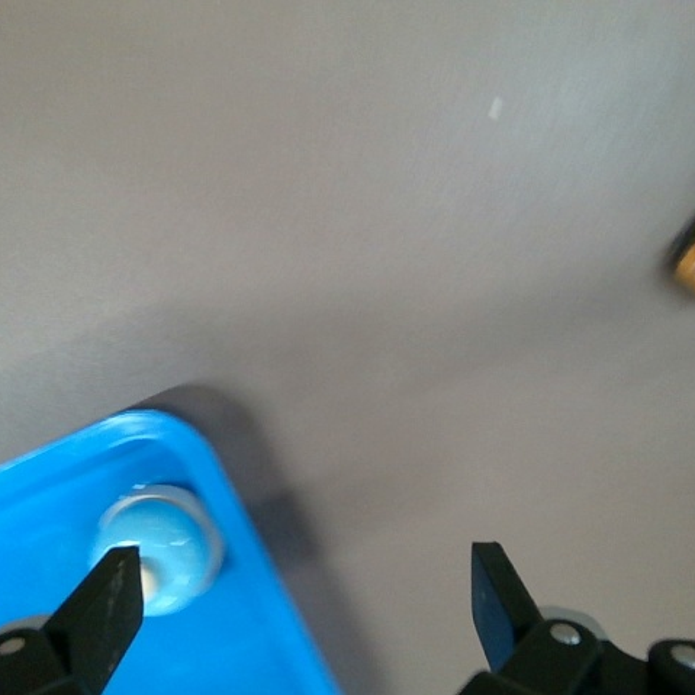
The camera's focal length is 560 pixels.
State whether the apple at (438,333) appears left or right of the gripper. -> I don't see the apple anywhere in the frame.
How much farther forward along the gripper's pointing direction is the tray at (6,539) than the fingertips? -> 0.137 metres
